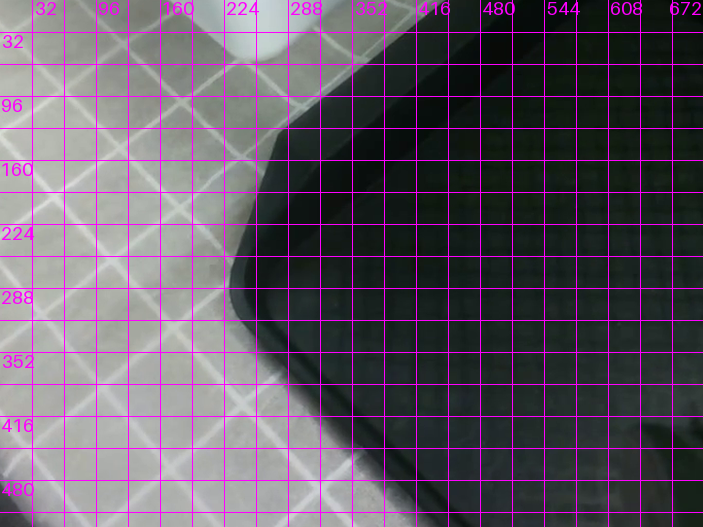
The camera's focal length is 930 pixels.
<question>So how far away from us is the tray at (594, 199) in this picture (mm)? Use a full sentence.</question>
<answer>The tray at (594, 199) is at a depth of 424 mm.</answer>
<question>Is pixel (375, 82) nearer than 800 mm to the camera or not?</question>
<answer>yes</answer>
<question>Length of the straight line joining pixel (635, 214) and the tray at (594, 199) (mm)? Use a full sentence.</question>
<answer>Pixel (635, 214) and the tray at (594, 199) sit about 19 mm from each other.</answer>
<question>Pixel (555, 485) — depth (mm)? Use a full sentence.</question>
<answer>From the look of it, pixel (555, 485) is 372 mm from the camera.</answer>
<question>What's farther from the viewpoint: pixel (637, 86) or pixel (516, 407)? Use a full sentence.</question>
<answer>Measured from the camera, the farther of pixel (637, 86) and pixel (516, 407) is pixel (637, 86).</answer>
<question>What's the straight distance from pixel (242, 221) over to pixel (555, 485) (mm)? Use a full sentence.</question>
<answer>Pixel (242, 221) and pixel (555, 485) sit about 180 mm from each other.</answer>
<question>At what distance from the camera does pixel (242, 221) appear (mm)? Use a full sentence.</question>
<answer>In this image, the depth of pixel (242, 221) is roughly 433 mm.</answer>
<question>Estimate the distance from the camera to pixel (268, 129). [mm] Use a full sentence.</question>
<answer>The distance from the camera to pixel (268, 129) is 453 mm.</answer>
